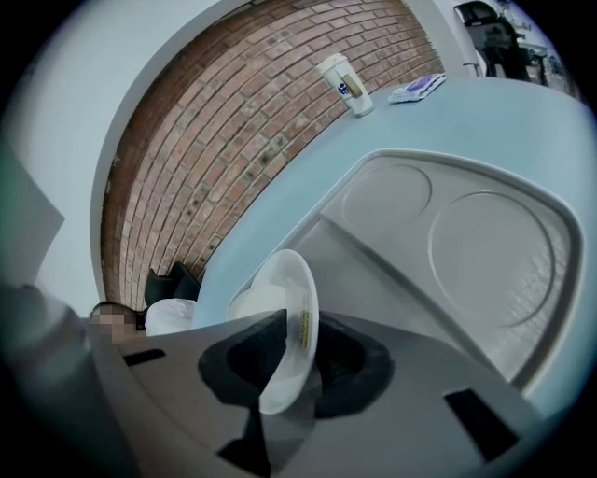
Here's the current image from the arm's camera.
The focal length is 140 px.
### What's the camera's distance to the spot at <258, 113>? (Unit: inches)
16.4

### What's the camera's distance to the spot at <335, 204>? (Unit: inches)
6.5

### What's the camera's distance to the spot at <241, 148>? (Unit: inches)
18.8

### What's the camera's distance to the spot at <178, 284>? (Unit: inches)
24.1

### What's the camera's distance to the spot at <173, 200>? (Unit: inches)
19.6

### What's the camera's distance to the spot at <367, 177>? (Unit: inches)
5.8

